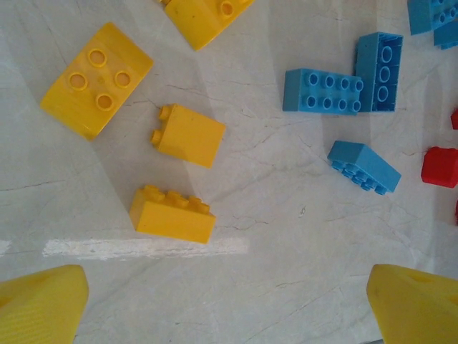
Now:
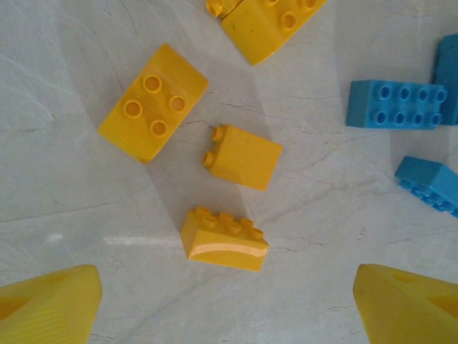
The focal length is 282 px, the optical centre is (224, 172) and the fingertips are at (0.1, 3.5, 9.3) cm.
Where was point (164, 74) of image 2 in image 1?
[109, 49]
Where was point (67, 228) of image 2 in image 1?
[5, 208]
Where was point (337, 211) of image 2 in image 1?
[279, 190]
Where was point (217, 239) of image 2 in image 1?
[165, 211]
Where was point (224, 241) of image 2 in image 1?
[172, 213]
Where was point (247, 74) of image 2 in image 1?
[191, 59]
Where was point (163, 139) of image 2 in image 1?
[109, 112]
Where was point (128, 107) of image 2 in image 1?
[72, 78]
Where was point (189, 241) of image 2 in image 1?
[137, 217]
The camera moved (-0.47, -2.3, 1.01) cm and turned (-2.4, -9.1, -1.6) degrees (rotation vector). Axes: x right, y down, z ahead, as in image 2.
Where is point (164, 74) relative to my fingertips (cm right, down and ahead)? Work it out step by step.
Same point in image 1: (109, 49)
Lens distortion: small
Without the rotation = (109, 49) rotated by (2.4, 9.1, 1.6) degrees = (160, 39)
Shift in y = 39 − 74 = -35 px
Pixels from centre = 39 − 172 = -133 px
Depth = (focal length × move down − pixels from centre × move ahead) ÷ shift = (282 × (-2.3) − (-133) × 1.01) ÷ (-35) = (-648.6 − (-134.33)) ÷ (-35) = -514.27 ÷ (-35) = 14.7 cm
Right of the camera = (x − centre x) × depth ÷ focal length = (164 − 224) × 14.7 ÷ 282 = -3.1 cm
Down from the camera = (y − centre y) × depth ÷ focal length = (74 − 172) × 14.7 ÷ 282 = -5.1 cm
Offset = (right, down, depth) − fingertips = (-3.1, -5.1, 14.7) − (0.1, 3.5, 9.3) = (-3.2, -8.6, 5.4) cm
Between the fingers? no
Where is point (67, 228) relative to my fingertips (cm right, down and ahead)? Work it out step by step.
Same point in image 1: (5, 208)
Lens distortion: small
Without the rotation = (5, 208) rotated by (2.4, 9.1, 1.6) degrees = (69, 188)
Shift in y = 188 − 228 = -40 px
Pixels from centre = 188 − 172 = 16 px
Depth = (focal length × move down − pixels from centre × move ahead) ÷ shift = (282 × (-2.3) − 16 × 1.01) ÷ (-40) = (-648.6 − 16.16) ÷ (-40) = -664.76 ÷ (-40) = 16.6 cm
Right of the camera ≈ -9.4 cm
Down from the camera ≈ 3.3 cm
Offset = (right, down, depth) − fingertips = (-9.4, 3.3, 16.6) − (0.1, 3.5, 9.3) = (-9.5, -0.2, 7.3) cm
Between the fingers? no
